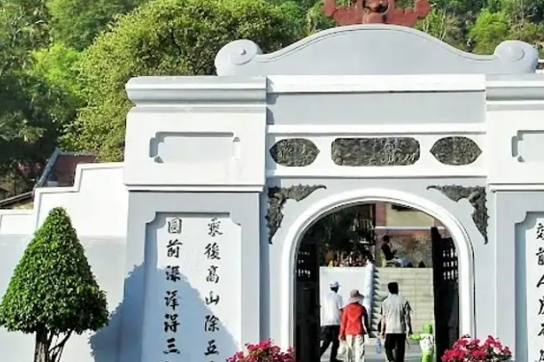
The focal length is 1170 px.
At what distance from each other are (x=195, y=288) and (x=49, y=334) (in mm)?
1510

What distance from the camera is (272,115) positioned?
38.6 ft

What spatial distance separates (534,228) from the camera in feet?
37.4

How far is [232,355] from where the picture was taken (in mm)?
11522

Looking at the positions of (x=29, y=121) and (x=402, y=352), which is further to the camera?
(x=29, y=121)

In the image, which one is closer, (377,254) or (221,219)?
(221,219)

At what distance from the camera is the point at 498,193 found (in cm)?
1139

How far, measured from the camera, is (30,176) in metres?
39.7

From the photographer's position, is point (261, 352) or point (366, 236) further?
point (366, 236)

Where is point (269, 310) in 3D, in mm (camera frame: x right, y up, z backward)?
(-26, -1271, -11616)

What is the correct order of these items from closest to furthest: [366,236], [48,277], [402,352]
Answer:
1. [48,277]
2. [402,352]
3. [366,236]

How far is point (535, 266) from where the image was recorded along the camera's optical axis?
11.4 metres

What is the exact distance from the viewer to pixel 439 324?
1255cm

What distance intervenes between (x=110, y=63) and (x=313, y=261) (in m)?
21.1

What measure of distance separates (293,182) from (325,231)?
18621 millimetres

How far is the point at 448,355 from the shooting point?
1097 centimetres

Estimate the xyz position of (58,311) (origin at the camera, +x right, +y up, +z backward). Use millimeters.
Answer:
(-1947, -1187, -10848)

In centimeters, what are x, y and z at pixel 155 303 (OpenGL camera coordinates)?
(-115, -121, -1175)

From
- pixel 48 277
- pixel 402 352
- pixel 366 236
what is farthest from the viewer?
pixel 366 236

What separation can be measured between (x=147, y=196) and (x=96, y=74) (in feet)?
73.1

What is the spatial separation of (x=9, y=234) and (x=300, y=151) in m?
3.13

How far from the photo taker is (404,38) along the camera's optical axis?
1179 centimetres

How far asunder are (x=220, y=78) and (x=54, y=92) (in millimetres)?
26470
